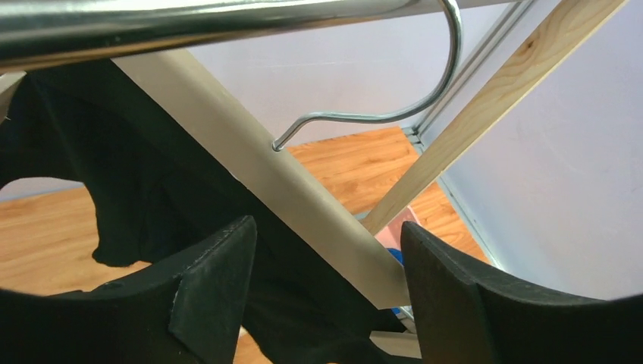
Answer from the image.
Q1. please estimate depth for the point at x=283, y=159
(in inches)
A1. 5.5 inches

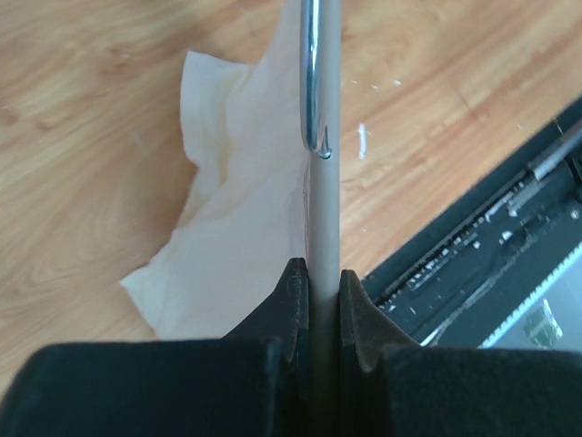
Q2. please estimate depth for the point at x=332, y=84
(in inches)
A2. 5.3 inches

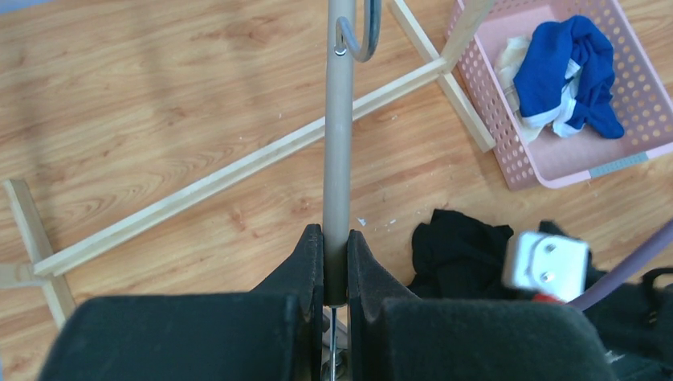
Q3. please estimate depth for the point at x=41, y=286
(in inches)
A3. 17.4 inches

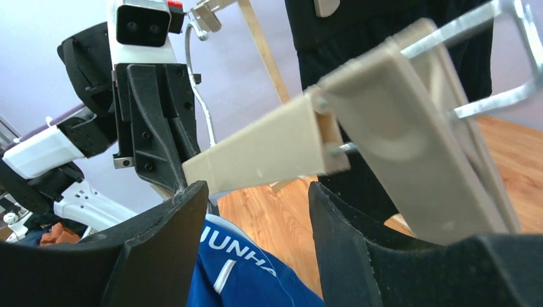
Q4. please estimate depth for the point at x=57, y=98
(in inches)
A4. 26.0 inches

